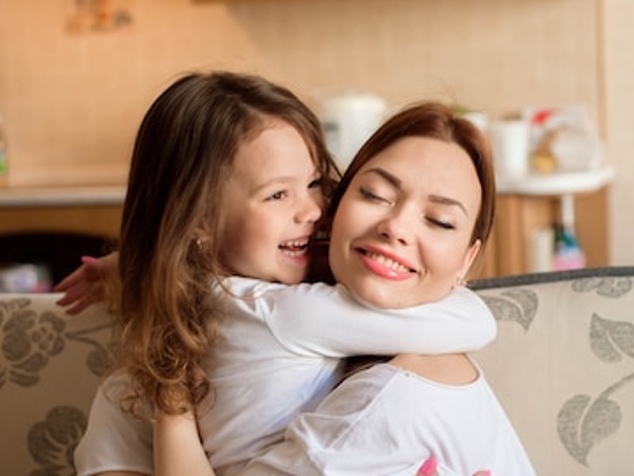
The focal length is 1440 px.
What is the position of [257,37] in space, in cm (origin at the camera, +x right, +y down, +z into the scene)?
(-20, -67, 484)

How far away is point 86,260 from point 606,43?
296cm

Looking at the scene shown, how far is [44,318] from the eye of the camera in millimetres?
1926

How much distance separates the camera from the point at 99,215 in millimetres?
4358

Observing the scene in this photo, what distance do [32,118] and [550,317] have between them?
361 cm

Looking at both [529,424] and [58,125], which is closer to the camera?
[529,424]

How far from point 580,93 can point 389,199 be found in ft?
10.4

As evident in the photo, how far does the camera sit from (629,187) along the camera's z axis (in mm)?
4558

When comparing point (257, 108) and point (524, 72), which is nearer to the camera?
point (257, 108)

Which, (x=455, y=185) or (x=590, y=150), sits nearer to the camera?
(x=455, y=185)

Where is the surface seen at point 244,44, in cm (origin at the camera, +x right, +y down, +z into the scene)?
(-24, -65, 486)

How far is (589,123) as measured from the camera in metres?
4.47

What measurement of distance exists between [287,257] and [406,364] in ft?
0.69

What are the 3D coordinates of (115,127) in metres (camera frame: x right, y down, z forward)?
(-0.70, -0.38, 5.00)

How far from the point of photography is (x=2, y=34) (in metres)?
5.10

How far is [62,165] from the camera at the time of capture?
16.7 ft

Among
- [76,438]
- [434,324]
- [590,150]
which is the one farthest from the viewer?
[590,150]

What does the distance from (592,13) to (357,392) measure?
10.9ft

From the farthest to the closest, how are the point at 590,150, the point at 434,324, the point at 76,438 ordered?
the point at 590,150, the point at 76,438, the point at 434,324

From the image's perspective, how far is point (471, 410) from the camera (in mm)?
1461

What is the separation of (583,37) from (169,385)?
330 cm

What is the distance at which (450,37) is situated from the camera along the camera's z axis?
4.65 metres

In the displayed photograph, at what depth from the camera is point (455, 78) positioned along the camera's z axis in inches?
184
